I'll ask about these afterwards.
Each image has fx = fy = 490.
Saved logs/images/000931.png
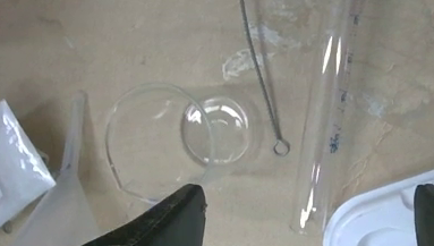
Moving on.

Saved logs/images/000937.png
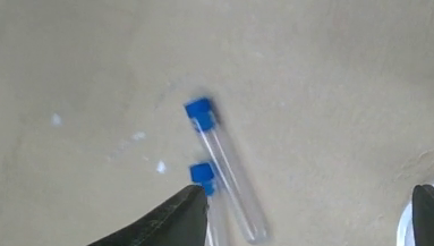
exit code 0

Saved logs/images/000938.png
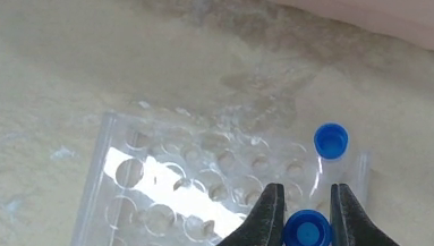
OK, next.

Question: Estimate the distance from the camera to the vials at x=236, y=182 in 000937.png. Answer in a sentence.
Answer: The distance between the camera and the vials at x=236, y=182 in 000937.png comes out to 27.2 cm.

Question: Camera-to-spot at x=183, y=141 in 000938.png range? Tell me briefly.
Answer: The depth of the spot at x=183, y=141 in 000938.png is 28.1 cm.

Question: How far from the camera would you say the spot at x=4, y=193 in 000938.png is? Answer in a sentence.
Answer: Measured from the camera, the spot at x=4, y=193 in 000938.png is 29.1 cm away.

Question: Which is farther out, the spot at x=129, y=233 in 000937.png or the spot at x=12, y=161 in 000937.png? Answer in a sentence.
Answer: Between the spot at x=129, y=233 in 000937.png and the spot at x=12, y=161 in 000937.png, the one lying at greater depth is the spot at x=12, y=161 in 000937.png.

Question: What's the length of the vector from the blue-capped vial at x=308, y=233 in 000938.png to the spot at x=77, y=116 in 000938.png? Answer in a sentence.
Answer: The straight-line distance between the blue-capped vial at x=308, y=233 in 000938.png and the spot at x=77, y=116 in 000938.png is 19.8 cm.

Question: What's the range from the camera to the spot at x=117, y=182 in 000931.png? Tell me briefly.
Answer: The depth of the spot at x=117, y=182 in 000931.png is 33.1 cm.

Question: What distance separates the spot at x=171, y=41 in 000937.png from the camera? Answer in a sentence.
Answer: The spot at x=171, y=41 in 000937.png appears at a camera distance of 27.2 cm.

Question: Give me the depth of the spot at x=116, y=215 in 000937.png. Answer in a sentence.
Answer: The image puts the spot at x=116, y=215 in 000937.png at a depth of 30.9 cm.

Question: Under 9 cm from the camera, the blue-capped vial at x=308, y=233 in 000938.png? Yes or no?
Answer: No

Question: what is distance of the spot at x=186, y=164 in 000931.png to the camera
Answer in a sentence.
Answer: From the lens, the spot at x=186, y=164 in 000931.png is about 31.2 cm away.

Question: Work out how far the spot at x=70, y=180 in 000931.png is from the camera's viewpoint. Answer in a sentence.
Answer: The distance from the camera to the spot at x=70, y=180 in 000931.png is 34.0 cm.

